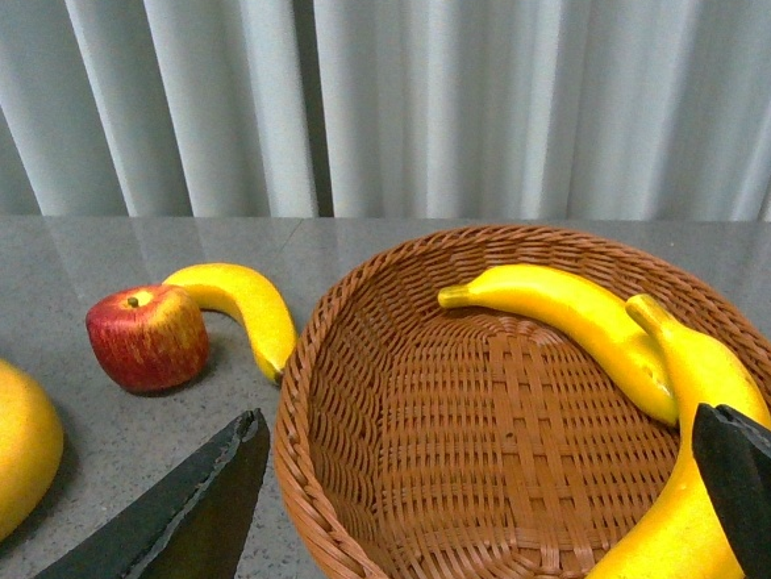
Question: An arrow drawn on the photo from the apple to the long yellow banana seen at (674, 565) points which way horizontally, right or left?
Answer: right

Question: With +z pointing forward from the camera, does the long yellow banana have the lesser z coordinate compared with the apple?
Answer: yes

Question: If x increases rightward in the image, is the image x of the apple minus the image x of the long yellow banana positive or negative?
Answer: negative

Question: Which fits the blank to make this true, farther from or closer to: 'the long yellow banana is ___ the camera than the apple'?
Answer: closer to

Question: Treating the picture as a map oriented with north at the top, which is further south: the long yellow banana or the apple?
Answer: the long yellow banana

